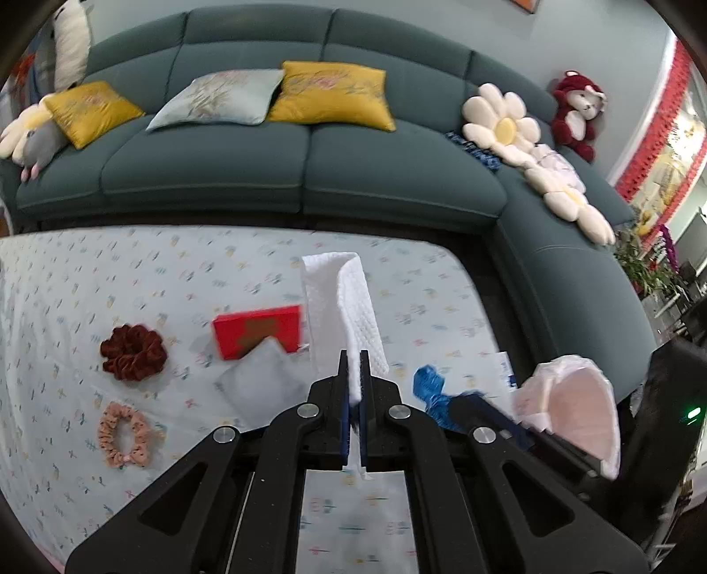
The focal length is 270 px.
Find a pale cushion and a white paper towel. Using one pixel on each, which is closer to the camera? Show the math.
Pale cushion: pixel (237, 96), depth ≈ 65.3 cm
White paper towel: pixel (340, 309), depth ≈ 14.5 cm
Depths: 14.5 < 65.3
Closer to the camera: white paper towel
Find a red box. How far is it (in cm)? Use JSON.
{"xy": [239, 334], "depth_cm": 25.3}
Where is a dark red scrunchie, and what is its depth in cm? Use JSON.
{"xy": [136, 353], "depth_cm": 22.2}
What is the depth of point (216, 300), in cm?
30.3
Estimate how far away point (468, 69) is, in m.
0.971
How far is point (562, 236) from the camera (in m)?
0.701
